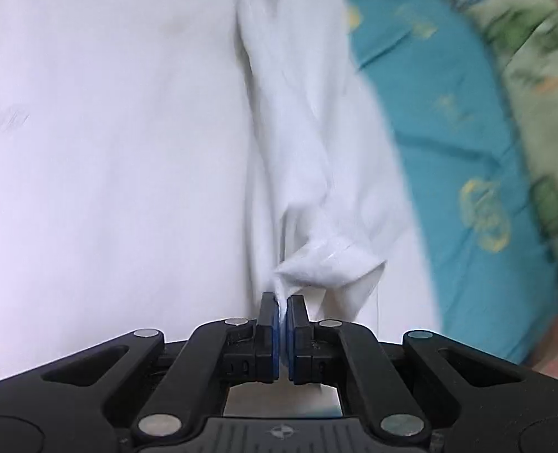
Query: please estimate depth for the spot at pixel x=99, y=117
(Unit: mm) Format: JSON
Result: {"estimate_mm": 225}
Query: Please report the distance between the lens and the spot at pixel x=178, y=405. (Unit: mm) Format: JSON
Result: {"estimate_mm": 68}
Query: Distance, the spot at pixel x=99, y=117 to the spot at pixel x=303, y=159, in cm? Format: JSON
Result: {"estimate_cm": 12.5}
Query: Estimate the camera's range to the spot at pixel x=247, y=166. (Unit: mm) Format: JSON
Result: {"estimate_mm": 244}
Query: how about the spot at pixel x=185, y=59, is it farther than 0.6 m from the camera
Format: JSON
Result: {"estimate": false}
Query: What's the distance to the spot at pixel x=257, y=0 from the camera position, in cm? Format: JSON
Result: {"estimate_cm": 33.3}
